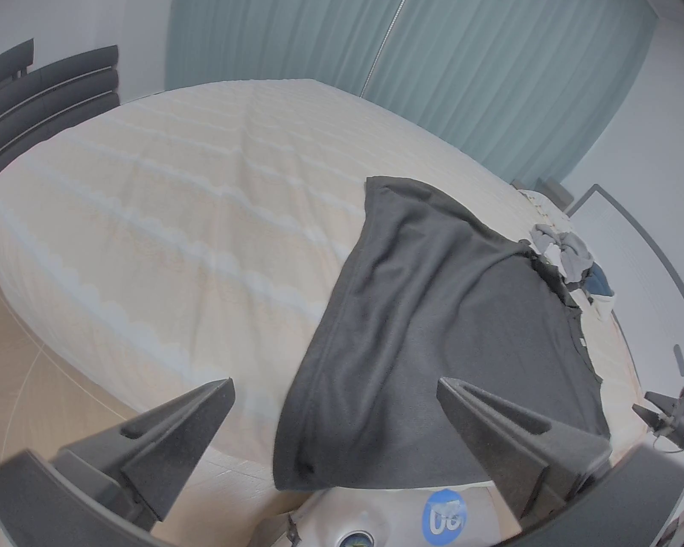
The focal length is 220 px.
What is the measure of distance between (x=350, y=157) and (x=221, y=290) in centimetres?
31.7

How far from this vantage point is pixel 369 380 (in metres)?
0.141

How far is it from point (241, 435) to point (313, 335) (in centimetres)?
7.9

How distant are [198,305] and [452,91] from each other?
171.9cm

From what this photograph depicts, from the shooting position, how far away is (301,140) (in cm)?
33.2

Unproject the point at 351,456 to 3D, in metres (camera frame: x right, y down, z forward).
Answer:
(0.007, 0.111, 0.110)

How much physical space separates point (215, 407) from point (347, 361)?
3.55 inches

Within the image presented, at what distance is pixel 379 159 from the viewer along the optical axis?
40.3 cm

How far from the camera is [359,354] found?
0.490ft

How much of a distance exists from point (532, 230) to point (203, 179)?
87.3cm

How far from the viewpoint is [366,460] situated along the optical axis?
11.1 centimetres

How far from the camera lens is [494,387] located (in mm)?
171

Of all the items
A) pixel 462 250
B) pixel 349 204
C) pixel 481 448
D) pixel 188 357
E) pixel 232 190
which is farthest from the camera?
pixel 462 250

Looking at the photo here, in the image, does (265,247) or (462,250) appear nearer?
(265,247)

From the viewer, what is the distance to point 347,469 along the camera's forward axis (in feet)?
0.348

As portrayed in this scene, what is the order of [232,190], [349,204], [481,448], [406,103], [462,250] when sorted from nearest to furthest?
[481,448] < [232,190] < [349,204] < [462,250] < [406,103]

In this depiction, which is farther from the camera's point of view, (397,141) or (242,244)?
(397,141)

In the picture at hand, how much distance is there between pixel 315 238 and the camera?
0.204 meters

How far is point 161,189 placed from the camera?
169mm

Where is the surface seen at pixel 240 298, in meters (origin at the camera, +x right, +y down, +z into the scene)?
(-0.069, 0.017, 0.143)

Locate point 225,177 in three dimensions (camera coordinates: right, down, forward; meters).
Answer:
(-0.124, -0.103, 0.208)

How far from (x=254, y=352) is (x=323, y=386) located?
4.7 cm

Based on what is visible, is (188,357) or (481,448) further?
(188,357)
